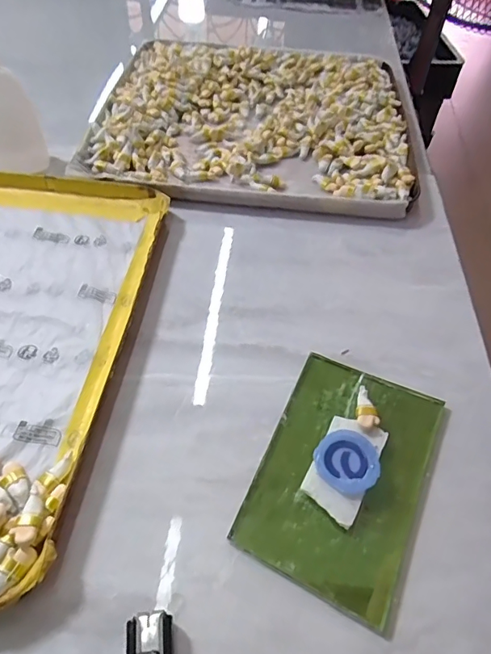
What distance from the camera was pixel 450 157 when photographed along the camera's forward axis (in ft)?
5.390

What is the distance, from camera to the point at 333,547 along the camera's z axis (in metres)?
0.181

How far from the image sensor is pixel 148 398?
22.7 centimetres

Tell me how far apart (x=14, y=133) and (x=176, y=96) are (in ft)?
0.436

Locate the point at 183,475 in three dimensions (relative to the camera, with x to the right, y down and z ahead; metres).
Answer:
(-0.027, 0.065, 0.203)

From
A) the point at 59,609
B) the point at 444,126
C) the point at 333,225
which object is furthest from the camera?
the point at 444,126

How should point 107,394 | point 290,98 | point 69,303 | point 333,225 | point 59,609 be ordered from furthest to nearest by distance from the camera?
point 290,98, point 333,225, point 69,303, point 107,394, point 59,609

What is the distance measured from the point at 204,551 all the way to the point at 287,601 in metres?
0.036

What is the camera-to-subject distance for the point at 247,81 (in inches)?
16.72

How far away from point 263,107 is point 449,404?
29.0cm

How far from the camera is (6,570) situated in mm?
162

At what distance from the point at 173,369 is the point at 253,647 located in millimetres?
124

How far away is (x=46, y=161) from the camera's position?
0.337 metres

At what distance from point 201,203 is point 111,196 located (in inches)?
2.35

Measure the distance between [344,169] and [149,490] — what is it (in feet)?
0.860

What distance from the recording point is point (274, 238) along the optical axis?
0.994ft

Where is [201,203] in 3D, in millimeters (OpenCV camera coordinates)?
(-29, -82, 318)

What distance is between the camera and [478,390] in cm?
23.2

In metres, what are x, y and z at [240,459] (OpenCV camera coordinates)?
(-0.002, 0.059, 0.207)

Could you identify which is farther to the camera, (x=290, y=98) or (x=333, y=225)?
(x=290, y=98)

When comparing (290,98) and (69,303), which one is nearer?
(69,303)

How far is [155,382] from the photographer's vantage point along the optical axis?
233 mm

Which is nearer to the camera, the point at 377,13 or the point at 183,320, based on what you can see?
the point at 183,320
